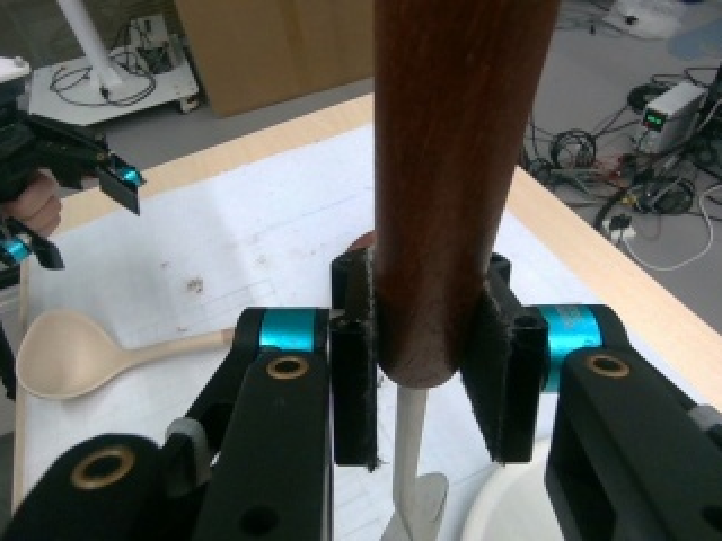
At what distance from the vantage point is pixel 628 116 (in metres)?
1.711

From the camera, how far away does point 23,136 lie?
1.142 ft

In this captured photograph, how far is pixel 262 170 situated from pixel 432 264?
0.583 m

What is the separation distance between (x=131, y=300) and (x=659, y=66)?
7.108ft

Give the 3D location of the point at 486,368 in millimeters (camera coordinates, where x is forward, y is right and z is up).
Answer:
(88, 23, -18)

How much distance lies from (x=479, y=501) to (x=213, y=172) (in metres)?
0.520

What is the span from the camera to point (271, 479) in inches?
1.98

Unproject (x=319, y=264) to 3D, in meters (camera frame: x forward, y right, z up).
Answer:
(0.511, -0.043, 0.006)

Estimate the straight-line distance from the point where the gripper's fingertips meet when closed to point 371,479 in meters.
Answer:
0.290

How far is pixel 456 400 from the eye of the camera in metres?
0.395

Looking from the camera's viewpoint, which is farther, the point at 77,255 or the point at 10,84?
the point at 77,255

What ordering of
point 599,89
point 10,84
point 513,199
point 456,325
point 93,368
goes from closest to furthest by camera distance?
point 456,325
point 10,84
point 93,368
point 513,199
point 599,89

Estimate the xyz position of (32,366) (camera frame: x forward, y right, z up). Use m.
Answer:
(0.411, -0.275, -0.080)

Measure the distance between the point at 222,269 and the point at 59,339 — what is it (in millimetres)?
160

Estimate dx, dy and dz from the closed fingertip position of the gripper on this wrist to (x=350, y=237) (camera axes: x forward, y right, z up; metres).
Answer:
(0.420, -0.021, 0.042)

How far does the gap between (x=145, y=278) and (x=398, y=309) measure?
496mm

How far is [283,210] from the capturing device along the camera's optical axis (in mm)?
575

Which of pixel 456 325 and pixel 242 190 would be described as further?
pixel 242 190

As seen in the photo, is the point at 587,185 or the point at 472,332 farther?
the point at 587,185

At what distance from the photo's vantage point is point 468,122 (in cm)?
6.2

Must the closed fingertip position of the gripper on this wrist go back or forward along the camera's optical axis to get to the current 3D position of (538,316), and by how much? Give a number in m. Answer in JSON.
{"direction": "back", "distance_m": 0.031}

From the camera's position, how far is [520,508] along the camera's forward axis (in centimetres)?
32.6

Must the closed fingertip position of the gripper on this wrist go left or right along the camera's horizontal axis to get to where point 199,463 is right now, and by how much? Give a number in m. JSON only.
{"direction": "left", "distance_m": 0.031}

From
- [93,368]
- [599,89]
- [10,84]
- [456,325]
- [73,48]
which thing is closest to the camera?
[456,325]

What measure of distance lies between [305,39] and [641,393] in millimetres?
2008

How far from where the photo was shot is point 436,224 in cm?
7.3

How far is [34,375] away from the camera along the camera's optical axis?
409 mm
